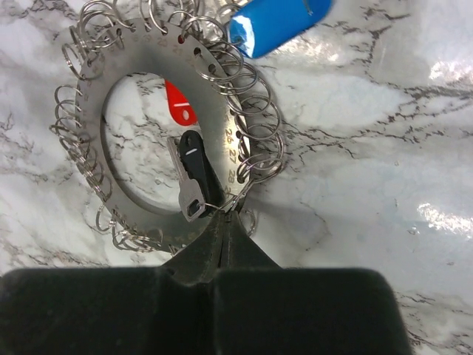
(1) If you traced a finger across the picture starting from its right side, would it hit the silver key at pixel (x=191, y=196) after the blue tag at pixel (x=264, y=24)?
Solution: Yes.
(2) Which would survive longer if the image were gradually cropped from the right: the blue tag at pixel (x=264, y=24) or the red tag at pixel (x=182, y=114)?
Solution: The red tag.
